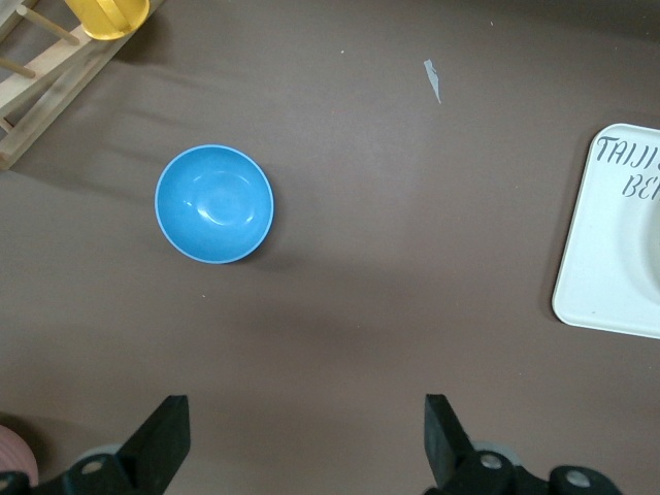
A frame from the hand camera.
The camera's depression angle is 82 degrees.
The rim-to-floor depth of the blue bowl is 0.037 m.
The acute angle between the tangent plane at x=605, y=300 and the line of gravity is 90 degrees.
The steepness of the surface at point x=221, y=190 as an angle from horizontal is 11 degrees.
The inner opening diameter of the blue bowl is 0.127 m.
